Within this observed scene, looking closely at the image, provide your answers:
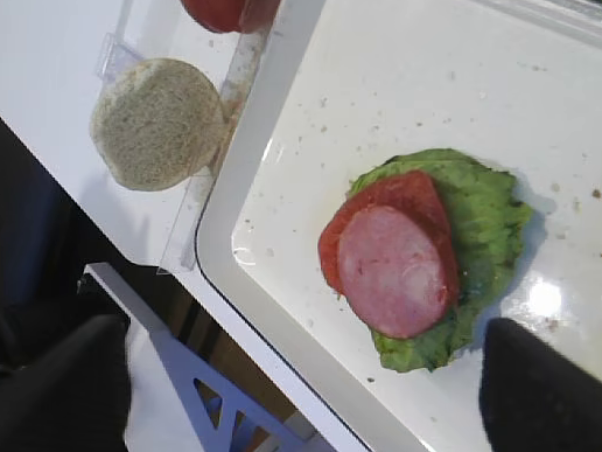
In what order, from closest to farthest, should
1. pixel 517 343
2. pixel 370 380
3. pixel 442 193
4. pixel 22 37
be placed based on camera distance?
pixel 517 343 < pixel 442 193 < pixel 370 380 < pixel 22 37

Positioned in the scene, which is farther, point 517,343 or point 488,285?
point 488,285

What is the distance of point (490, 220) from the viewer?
257 mm

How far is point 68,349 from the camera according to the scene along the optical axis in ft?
0.33

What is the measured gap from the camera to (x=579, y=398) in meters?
0.09

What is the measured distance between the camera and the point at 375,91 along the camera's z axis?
313 mm

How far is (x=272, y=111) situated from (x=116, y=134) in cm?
9.6

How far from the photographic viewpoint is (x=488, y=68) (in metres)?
0.27

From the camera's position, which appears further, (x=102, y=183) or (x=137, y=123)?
(x=102, y=183)

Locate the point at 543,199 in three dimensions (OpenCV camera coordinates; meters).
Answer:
(0.110, -0.012, 0.259)

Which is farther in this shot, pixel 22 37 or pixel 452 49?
pixel 22 37

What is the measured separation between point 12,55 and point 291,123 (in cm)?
41.0

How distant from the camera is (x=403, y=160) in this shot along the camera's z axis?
292 millimetres

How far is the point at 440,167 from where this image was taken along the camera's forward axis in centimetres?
27.2

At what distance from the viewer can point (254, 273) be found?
15.09 inches

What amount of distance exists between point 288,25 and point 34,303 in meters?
0.34

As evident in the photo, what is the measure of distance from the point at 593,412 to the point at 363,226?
191 mm

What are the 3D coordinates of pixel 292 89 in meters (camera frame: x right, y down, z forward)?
(-0.005, -0.085, 0.352)

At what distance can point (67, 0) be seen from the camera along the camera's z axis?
1.730ft

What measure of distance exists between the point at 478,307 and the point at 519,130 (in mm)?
84

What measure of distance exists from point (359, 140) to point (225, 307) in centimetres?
16.2

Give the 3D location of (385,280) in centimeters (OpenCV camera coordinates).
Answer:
(3.9, 2.5, 26.4)

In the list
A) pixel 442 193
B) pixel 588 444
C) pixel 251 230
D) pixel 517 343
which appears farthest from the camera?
pixel 251 230
